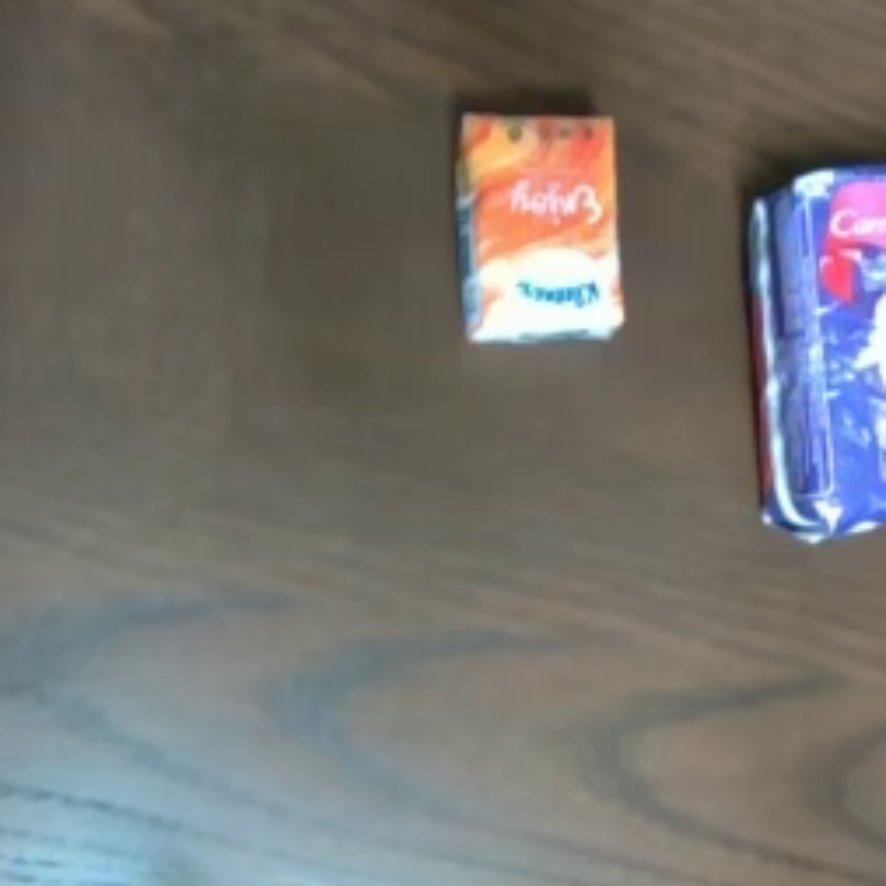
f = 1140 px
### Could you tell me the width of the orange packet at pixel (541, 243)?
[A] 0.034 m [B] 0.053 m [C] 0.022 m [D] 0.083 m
B

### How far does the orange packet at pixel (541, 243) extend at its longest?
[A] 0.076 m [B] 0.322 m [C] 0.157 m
A

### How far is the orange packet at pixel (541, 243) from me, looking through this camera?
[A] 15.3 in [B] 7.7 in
A

